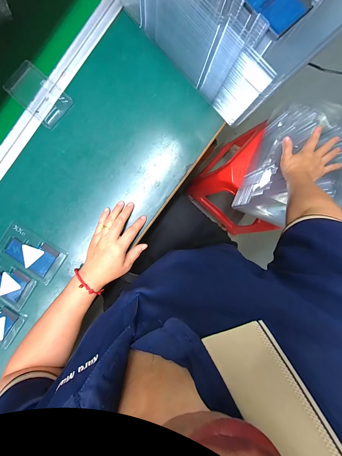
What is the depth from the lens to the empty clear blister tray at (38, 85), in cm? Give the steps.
Edges: (13, 73), (63, 116)
True size across the view ≈ 13.2 cm
Size in the image = √((63 − 13)² + (116 − 73)²) = 66 px
Focal length ≈ 210 px
Depth = focal length × true size / size in the image = 210 × 13.2 / 66 = 42.0 cm
